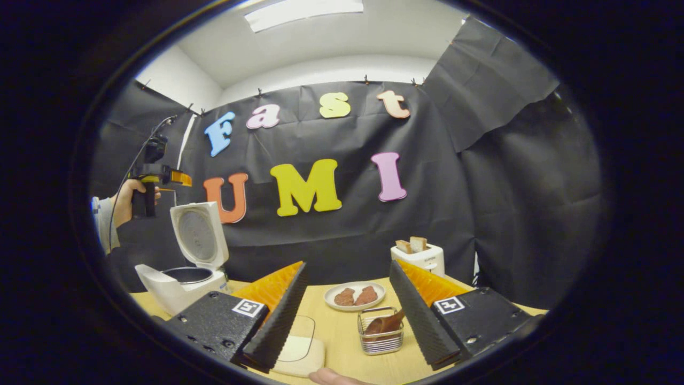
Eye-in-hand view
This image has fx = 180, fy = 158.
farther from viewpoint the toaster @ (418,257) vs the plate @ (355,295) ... The plate.
